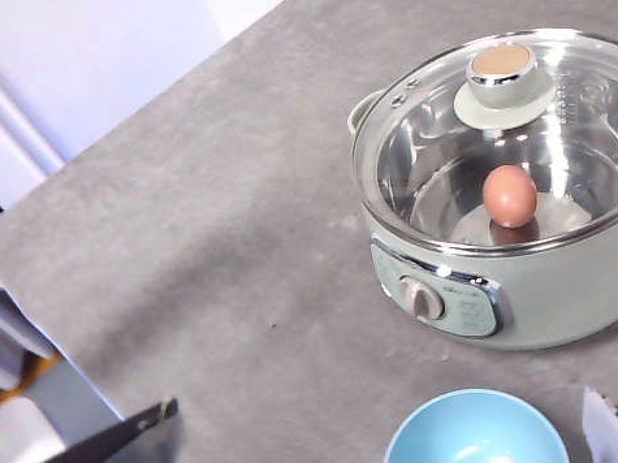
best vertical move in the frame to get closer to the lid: up
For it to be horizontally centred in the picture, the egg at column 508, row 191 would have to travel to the left.
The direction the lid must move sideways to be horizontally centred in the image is left.
